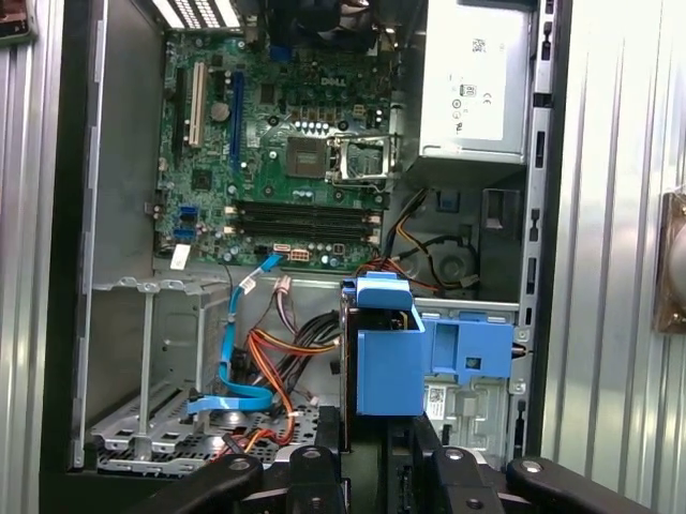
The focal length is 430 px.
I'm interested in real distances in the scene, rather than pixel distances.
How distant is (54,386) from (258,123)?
0.301 metres

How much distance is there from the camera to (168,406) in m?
0.379

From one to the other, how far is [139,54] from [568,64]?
1.224 ft

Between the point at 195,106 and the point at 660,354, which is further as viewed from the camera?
the point at 660,354

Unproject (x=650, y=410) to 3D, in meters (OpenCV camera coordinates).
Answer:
(0.351, 0.169, 0.479)

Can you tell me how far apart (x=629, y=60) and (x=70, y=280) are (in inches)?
23.51

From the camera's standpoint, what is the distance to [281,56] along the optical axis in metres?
0.442

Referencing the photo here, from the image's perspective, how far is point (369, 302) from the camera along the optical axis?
0.132m

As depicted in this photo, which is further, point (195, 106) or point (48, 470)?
point (195, 106)

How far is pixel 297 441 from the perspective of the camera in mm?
367

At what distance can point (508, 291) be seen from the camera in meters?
0.335

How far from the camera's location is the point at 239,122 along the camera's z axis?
0.440 metres

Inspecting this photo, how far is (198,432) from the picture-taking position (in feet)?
1.094

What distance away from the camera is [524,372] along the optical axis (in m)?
0.305

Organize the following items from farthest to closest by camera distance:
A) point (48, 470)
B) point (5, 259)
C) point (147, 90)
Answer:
1. point (5, 259)
2. point (147, 90)
3. point (48, 470)

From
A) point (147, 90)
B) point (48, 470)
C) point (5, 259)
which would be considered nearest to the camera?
point (48, 470)

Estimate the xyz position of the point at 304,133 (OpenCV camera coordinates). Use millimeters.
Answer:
(-40, -137, 448)

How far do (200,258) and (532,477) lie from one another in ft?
1.328

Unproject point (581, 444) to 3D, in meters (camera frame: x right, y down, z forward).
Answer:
(0.272, 0.208, 0.479)

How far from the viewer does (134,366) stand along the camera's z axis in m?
0.421

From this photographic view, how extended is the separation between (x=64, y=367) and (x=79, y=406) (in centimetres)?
3.0

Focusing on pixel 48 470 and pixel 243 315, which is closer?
pixel 48 470

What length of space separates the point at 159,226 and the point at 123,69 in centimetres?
15.3
